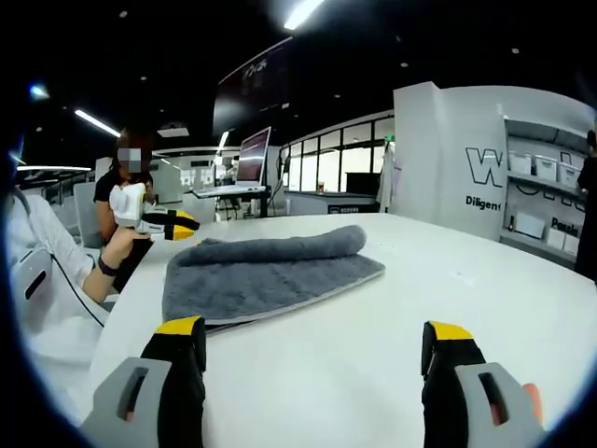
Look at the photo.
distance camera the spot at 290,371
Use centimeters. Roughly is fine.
Around 14 cm
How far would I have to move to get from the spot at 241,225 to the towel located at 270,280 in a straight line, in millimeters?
Around 474 mm
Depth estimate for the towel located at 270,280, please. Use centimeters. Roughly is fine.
Around 29 cm
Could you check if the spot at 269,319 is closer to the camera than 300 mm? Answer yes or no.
Yes
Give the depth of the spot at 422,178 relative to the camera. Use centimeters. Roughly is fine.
Around 231 cm
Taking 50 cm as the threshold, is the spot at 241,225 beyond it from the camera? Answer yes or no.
Yes
